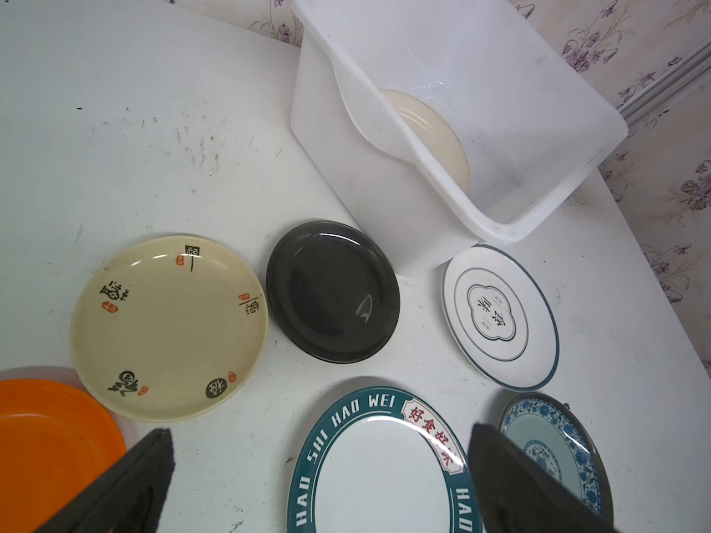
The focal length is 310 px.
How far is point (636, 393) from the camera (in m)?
0.437
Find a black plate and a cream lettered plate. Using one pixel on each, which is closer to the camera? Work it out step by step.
Black plate: at (331, 279), depth ≈ 34.0 cm
Cream lettered plate: at (170, 321), depth ≈ 27.3 cm
Comparison: 27.3 < 34.0
Closer: cream lettered plate
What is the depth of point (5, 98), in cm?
30.8
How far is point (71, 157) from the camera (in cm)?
30.6
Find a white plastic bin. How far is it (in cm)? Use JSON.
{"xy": [461, 53], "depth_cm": 54.5}
